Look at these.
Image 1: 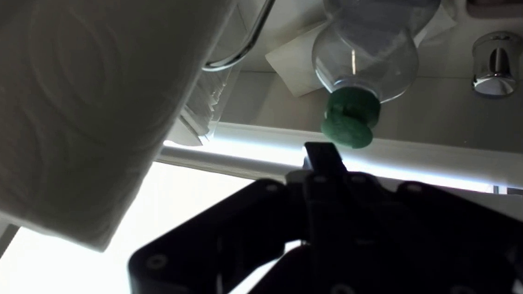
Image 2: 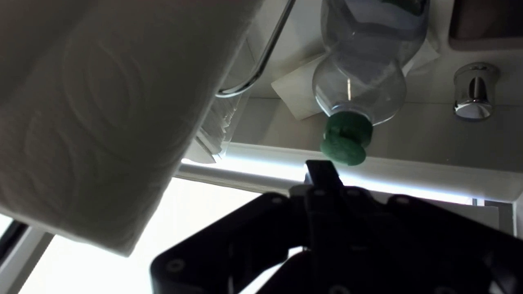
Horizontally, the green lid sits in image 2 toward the right.
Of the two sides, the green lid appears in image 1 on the right.
